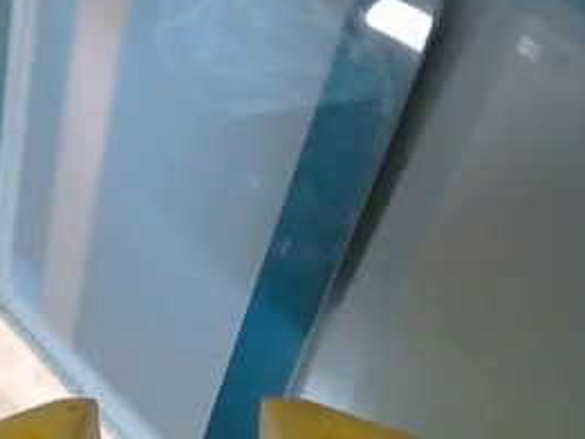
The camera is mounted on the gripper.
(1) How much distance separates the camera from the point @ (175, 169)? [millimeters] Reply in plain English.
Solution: About 113 mm.
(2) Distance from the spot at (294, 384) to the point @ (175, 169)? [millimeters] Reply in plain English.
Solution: Roughly 31 mm in a straight line.
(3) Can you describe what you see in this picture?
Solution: A close-up shows smooth, shiny grey and pale blue surfaces with a slanted teal strip between them, and two yellow gripper tips at the bottom edge.
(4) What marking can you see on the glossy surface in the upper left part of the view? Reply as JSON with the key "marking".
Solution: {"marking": "faint whitish smudges or streaks"}
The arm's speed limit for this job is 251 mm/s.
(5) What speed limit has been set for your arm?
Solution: My arm's speed limit is 251 mm/s.
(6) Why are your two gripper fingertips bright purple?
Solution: They aren't purple; they're yellow.
